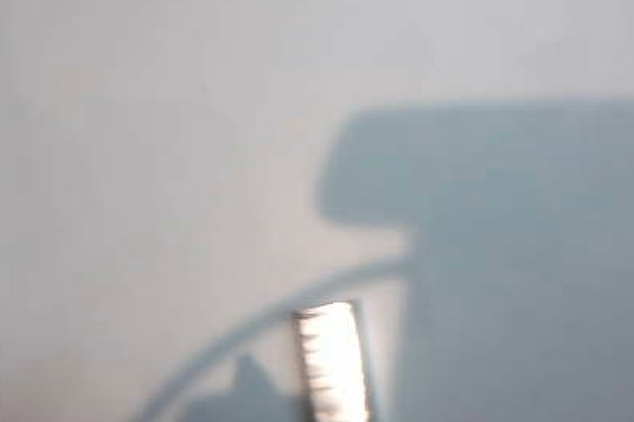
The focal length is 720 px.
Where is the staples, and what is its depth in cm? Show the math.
Location: (333, 394)
Opposite edges: (301, 399), (370, 390)
Span in the image = sqrt((370 - 301)**2 + (399 - 390)**2) = 70 px
Physical span ~ 1.4 cm
Distance from the camera = focal length * physical span / span in the image = 720 * 1.4 / 70 = 14.4 cm
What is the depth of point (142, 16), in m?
0.16
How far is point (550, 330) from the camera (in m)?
0.14
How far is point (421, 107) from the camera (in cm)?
15.0
